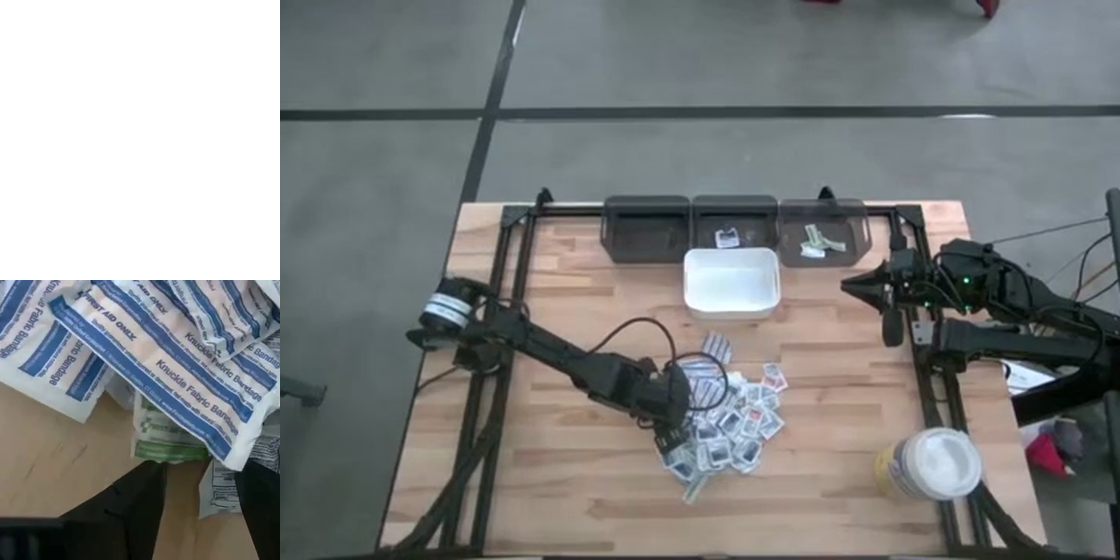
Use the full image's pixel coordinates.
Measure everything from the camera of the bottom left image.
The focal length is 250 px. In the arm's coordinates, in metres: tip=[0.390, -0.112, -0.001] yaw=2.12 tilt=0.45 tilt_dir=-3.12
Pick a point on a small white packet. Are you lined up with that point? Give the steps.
Small white packet: pixel (221, 490)
Where the gripper would land: (196, 466)
Offset right in the image ≈ 0.010 m
Offset up in the image ≈ -0.009 m
Image right, in the arm's axes = (cos(yaw), sin(yaw)) = (cos(2.12), sin(2.12)) = (-0.522, 0.853)
Image up, in the arm's axes = (-sin(yaw), cos(yaw)) = (-0.853, -0.522)
Move = offset right × image right + offset up × image up = 0.010 × (-0.522, 0.853) + (-0.009) × (-0.853, -0.522) = (0.002, 0.013) m
Target = tip + move = (0.390, -0.112) + (0.002, 0.013) = (0.392, -0.099) m
Distance to move = √(0.002² + 0.013²) = 0.013 m
Lined up (within 0.02 m)? 0.013 < 0.02, so yes
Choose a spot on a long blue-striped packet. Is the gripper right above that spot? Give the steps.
Long blue-striped packet: pixel (233, 455)
Where the gripper would land: (196, 466)
Offset right in the image ≈ 0.006 m
Offset up in the image ≈ 0.007 m
Image right, in the arm's axes = (cos(yaw), sin(yaw)) = (cos(2.12), sin(2.12)) = (-0.522, 0.853)
Image up, in the arm's axes = (-sin(yaw), cos(yaw)) = (-0.853, -0.522)
Move = offset right × image right + offset up × image up = 0.006 × (-0.522, 0.853) + 0.007 × (-0.853, -0.522) = (-0.009, 0.001) m
Target = tip + move = (0.390, -0.112) + (-0.009, 0.001) = (0.381, -0.111) m
Distance to move = √((-0.009)² + 0.001²) = 0.009 m
Lined up (within 0.02 m)? 0.009 < 0.02, so yes
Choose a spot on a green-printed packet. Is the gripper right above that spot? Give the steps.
Green-printed packet: pixel (167, 449)
Where the gripper would land: (196, 466)
Offset right in the image ≈ -0.015 m
Offset up in the image ≈ 0.008 m
Image right, in the arm's axes = (cos(yaw), sin(yaw)) = (cos(2.12), sin(2.12)) = (-0.522, 0.853)
Image up, in the arm's axes = (-sin(yaw), cos(yaw)) = (-0.853, -0.522)
Move = offset right × image right + offset up × image up = -0.015 × (-0.522, 0.853) + 0.008 × (-0.853, -0.522) = (0.001, -0.017) m
Target = tip + move = (0.390, -0.112) + (0.001, -0.017) = (0.391, -0.129) m
Distance to move = √(0.001² + (-0.017)²) = 0.017 m
Lined up (within 0.02 m)? 0.017 < 0.02, so yes
